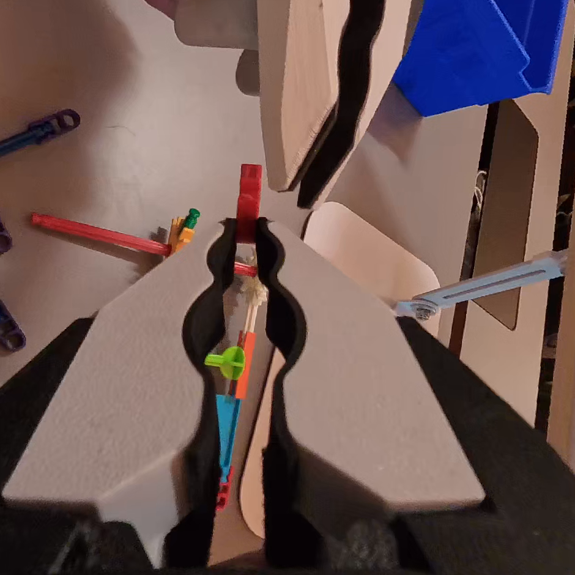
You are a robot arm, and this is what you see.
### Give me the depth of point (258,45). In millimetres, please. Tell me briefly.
About 134 millimeters from the camera.

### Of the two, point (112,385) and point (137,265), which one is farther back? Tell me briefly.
Farther: point (137,265)

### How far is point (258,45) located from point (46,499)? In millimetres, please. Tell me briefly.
Best guess: 121 millimeters.

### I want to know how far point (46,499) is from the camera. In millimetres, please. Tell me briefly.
The camera is 62 millimeters from point (46,499).

